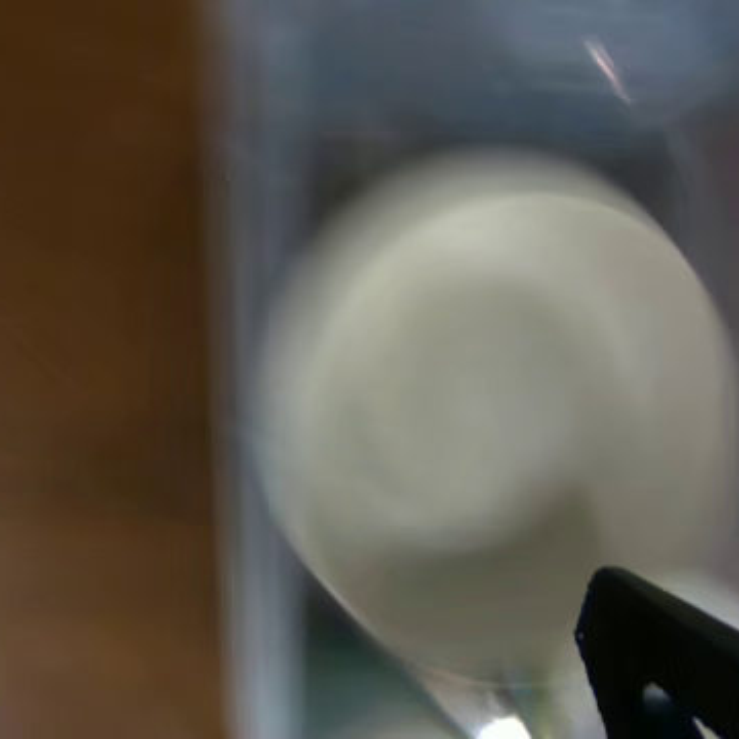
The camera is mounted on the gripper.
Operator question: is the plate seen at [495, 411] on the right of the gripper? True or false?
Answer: true
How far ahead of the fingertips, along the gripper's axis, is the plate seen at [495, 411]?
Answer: 20.6 centimeters
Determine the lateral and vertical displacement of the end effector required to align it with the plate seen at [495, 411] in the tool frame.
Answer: right: 10.7 centimeters / down: 8.5 centimeters
